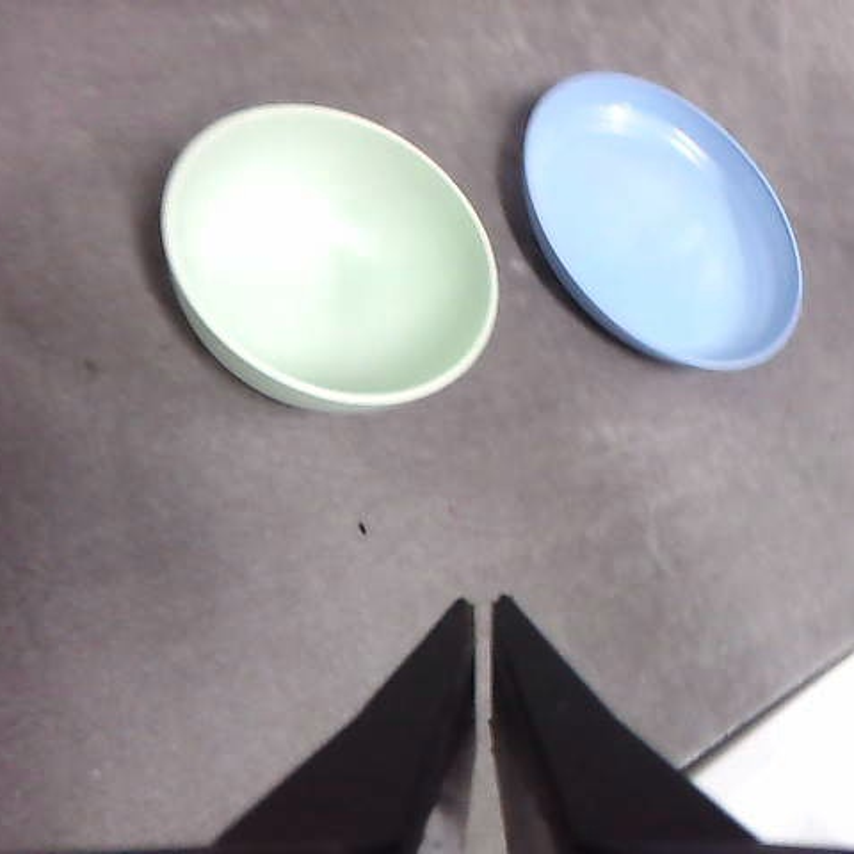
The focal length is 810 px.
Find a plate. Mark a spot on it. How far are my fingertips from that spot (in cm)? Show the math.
Where the fingertips would meet: pixel (491, 622), depth: about 12.3 cm
Plate: pixel (662, 217), depth: about 50.7 cm
Forward = object depth - fingertip depth = 50.7 - 12.3 = 38.4 cm
Right of the fingertips: about 11.0 cm
Down from the fingertips: about -16.1 cm
Straight-line distance = sqrt(forward^2 + right^2 + down^2) = sqrt(38.4^2 + 11.0^2 + (-16.1)^2) = 43.1 cm
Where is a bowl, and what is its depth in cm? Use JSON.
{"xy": [331, 255], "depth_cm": 38.2}
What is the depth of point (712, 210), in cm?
52.9
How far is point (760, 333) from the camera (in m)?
0.492
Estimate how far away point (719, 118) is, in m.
0.588
